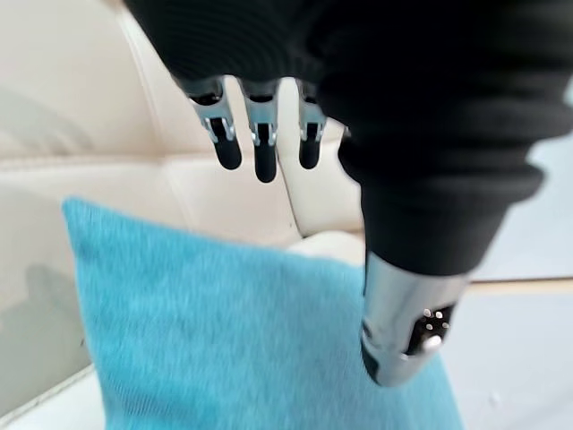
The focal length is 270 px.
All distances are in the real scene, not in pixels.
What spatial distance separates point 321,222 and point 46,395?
0.516m

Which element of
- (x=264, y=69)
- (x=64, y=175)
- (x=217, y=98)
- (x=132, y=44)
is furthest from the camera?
(x=132, y=44)

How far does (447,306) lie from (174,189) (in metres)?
0.358

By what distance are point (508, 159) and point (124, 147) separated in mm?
355

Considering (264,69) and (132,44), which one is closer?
(264,69)

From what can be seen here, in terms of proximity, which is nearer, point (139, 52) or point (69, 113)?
point (69, 113)

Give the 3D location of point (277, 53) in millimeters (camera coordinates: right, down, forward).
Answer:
(-4, -38, 61)

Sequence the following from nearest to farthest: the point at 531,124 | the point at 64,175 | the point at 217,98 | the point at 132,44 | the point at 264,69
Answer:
the point at 531,124
the point at 264,69
the point at 217,98
the point at 64,175
the point at 132,44

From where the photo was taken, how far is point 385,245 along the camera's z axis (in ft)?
0.203

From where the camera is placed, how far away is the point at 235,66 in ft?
0.225

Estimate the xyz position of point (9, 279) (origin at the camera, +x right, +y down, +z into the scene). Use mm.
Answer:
(-218, 43, 204)

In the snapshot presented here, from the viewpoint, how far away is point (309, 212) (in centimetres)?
63.0

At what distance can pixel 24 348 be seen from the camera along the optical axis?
204mm

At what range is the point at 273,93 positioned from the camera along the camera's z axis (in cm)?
12.8

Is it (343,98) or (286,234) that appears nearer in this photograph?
(343,98)

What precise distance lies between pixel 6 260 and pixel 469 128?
0.299 metres

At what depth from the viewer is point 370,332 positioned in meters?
0.078

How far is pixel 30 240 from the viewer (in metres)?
0.220

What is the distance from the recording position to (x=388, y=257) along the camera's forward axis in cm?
6.3

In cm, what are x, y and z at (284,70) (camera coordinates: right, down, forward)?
(-0.3, -3.8, 6.7)

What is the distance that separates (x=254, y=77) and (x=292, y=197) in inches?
21.84

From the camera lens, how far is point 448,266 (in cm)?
5.8
